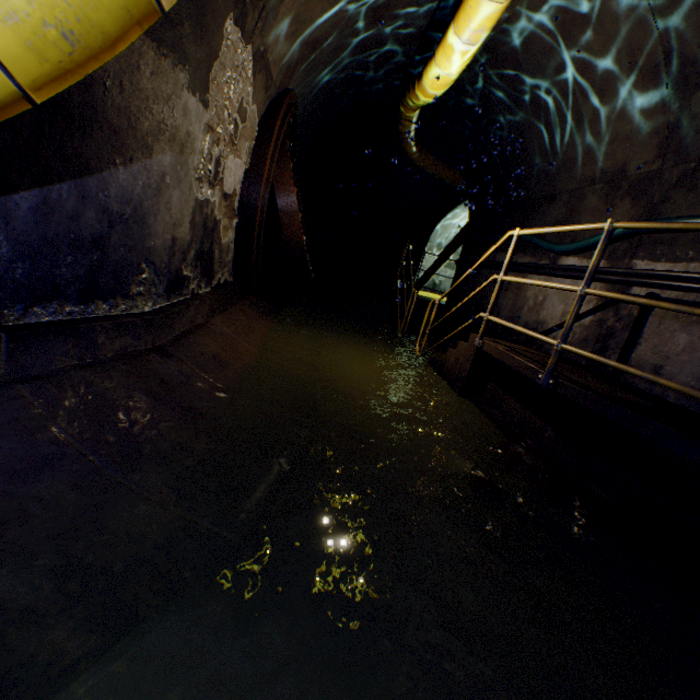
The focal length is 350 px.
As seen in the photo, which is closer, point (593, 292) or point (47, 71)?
point (47, 71)

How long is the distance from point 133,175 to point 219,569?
88.7 inches

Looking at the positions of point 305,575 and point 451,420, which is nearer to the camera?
point 305,575

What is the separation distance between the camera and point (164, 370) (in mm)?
2471

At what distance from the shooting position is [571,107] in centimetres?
472

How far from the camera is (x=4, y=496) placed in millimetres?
1397

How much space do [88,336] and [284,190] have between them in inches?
131

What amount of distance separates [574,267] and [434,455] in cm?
342

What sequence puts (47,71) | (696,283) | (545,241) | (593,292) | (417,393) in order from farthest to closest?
(545,241), (417,393), (696,283), (593,292), (47,71)

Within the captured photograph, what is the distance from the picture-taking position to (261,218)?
182 inches

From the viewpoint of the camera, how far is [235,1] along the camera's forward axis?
8.67ft

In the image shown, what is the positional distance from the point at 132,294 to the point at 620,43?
5.44 metres

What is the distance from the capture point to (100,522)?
147cm

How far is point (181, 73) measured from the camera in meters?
2.23

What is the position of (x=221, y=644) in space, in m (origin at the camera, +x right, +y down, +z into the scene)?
(-0.48, 1.10, 1.30)

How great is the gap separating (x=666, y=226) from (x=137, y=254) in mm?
3516

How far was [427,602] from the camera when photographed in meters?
1.71

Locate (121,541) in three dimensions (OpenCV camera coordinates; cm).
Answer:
(-93, 79, 143)

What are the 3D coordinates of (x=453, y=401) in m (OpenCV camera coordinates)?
(1.30, 0.65, 4.40)

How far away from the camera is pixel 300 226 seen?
192 inches

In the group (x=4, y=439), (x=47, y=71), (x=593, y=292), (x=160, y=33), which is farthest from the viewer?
(x=593, y=292)

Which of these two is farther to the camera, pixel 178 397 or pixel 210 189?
pixel 210 189

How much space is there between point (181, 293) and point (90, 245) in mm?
1174
